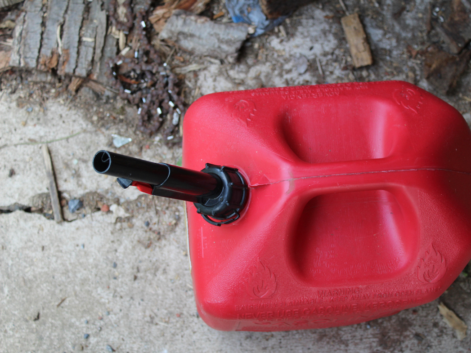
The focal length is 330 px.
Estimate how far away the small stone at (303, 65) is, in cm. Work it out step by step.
Endpoints: (302, 54), (302, 74)
Physical span ≈ 11.8 cm
Span in the image = 74 - 54 = 20 px
Depth = focal length * physical span / span in the image = 330 * 11.8 / 20 = 194.7 cm
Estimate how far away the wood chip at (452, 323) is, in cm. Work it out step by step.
Endpoints: (439, 303), (465, 336)
Physical span ≈ 23.4 cm
Span in the image = sqrt((465 - 439)^2 + (336 - 303)^2) = 42 px
Depth = focal length * physical span / span in the image = 330 * 23.4 / 42 = 183.9 cm
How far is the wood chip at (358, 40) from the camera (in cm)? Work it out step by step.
Endpoints: (349, 14), (364, 66)
Physical span ≈ 32.4 cm
Span in the image = sqrt((364 - 349)^2 + (66 - 14)^2) = 54 px
Depth = focal length * physical span / span in the image = 330 * 32.4 / 54 = 198.0 cm
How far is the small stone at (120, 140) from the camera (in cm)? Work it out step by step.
Endpoints: (111, 135), (131, 140)
Physical span ≈ 12.4 cm
Span in the image = sqrt((131 - 111)^2 + (140 - 135)^2) = 21 px
Depth = focal length * physical span / span in the image = 330 * 12.4 / 21 = 194.9 cm
